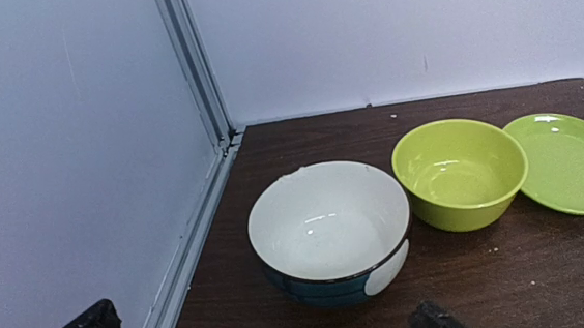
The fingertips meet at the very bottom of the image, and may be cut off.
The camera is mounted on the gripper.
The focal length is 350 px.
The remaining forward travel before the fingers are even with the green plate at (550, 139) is 20.1 centimeters.
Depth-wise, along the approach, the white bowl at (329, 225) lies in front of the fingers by 15.6 centimeters.
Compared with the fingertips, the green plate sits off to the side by 30.4 centimeters right.
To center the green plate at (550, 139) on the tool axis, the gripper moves 30.4 centimeters right and 2.4 centimeters down.
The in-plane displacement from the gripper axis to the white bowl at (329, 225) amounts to 5.2 centimeters right and 8.2 centimeters down.
